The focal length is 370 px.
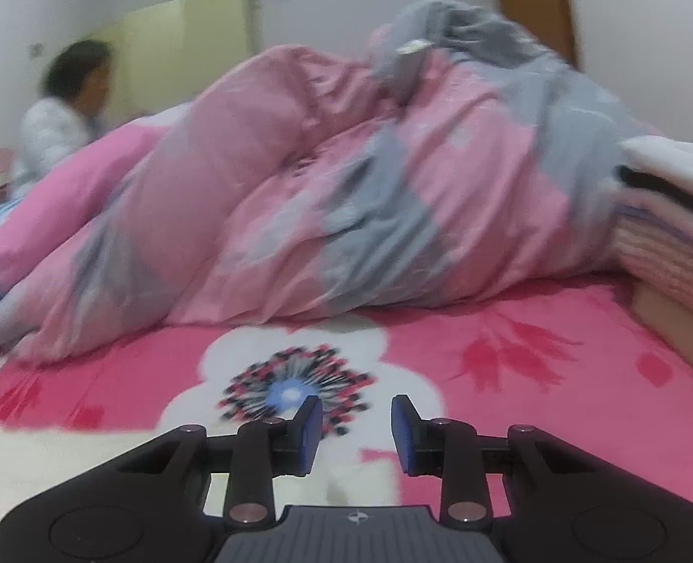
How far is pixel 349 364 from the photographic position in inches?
13.41

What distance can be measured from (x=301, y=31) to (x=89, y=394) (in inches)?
93.43

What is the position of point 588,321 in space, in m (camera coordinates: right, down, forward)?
(0.258, 0.037, 0.339)

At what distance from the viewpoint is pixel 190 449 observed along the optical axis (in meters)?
0.075

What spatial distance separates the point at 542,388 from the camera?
26.8 cm

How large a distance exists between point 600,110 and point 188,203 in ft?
1.874

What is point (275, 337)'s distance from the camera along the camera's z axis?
0.388 meters

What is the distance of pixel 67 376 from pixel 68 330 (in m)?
0.059

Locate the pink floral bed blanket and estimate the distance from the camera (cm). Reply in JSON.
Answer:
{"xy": [537, 373], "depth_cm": 28.6}

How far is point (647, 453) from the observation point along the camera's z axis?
0.179 m

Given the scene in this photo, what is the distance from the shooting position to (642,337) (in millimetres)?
300

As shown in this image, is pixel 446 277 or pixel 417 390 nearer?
pixel 417 390

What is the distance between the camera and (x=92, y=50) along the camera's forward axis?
72.1 cm

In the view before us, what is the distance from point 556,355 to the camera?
11.86 inches

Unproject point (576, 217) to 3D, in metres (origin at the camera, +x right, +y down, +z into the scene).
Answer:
(0.261, -0.079, 0.369)

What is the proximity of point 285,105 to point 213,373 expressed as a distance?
348mm

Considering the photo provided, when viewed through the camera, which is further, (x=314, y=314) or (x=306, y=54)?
(x=306, y=54)

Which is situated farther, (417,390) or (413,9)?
(413,9)
